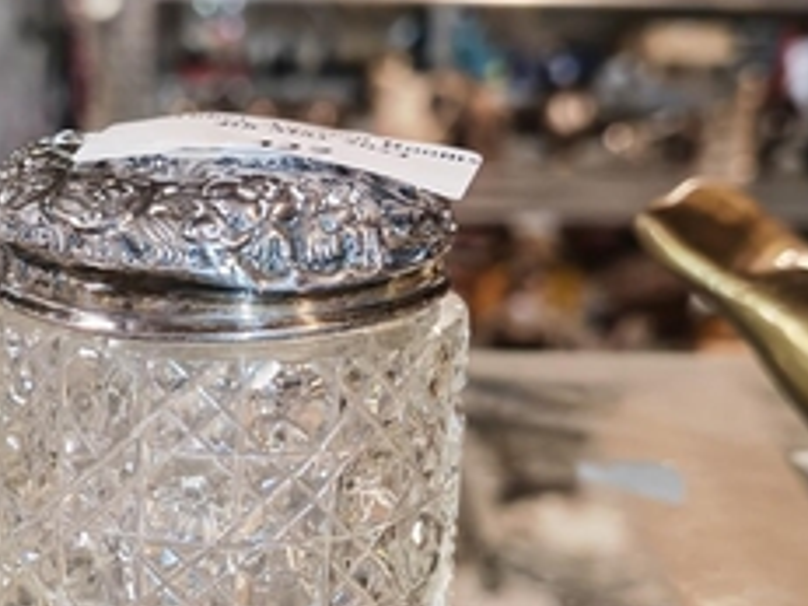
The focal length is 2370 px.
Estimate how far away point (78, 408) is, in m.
0.34
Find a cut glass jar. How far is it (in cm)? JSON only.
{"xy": [211, 457], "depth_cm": 33.5}
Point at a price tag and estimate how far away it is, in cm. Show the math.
Pixel: (281, 145)
Edges: (89, 134), (480, 162)
Apparent size = √((480 − 89)² + (162 − 134)²) = 392 px
Physical size ≈ 5.7 cm
Distance = focal length × physical size ÷ apparent size = 2370 × 5.7 ÷ 392 = 34.5 cm
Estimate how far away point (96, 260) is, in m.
0.33
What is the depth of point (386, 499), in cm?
34.2
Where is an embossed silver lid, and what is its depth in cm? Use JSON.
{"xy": [211, 239], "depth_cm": 32.7}
